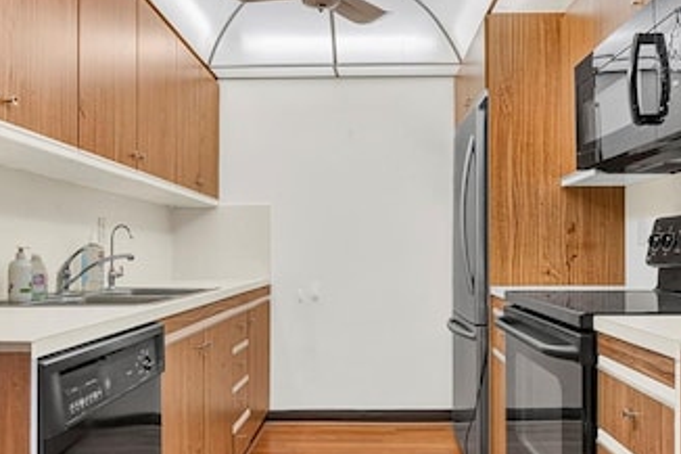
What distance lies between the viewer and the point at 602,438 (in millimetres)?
1857

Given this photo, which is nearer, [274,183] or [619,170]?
[619,170]

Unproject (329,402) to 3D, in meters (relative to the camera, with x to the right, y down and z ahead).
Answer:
(-0.07, 1.07, 4.63)

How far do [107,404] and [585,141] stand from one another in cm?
186

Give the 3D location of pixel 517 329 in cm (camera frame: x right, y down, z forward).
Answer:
(59, 34, 250)

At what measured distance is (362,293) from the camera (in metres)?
4.64

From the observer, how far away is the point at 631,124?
7.35 feet

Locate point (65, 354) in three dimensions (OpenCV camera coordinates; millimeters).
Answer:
(-573, 267, 1589)

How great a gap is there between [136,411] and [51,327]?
513 millimetres

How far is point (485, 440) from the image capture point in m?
3.41

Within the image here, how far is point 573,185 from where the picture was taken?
3.22 m

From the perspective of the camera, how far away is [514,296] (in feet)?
9.01

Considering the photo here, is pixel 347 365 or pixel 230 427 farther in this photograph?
pixel 347 365

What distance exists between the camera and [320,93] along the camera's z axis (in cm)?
468

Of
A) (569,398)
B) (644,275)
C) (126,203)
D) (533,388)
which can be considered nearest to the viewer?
(569,398)

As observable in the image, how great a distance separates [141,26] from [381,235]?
2.08 meters

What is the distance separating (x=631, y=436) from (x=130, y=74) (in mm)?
2189

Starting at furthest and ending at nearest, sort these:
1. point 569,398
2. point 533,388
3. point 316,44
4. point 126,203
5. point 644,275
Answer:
point 316,44
point 126,203
point 644,275
point 533,388
point 569,398

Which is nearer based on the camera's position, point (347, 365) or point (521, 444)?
point (521, 444)

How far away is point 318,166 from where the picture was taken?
15.3 ft

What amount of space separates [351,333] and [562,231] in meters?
1.75

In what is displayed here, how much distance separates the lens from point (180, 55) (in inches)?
146

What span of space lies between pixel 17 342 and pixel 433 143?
3.48m
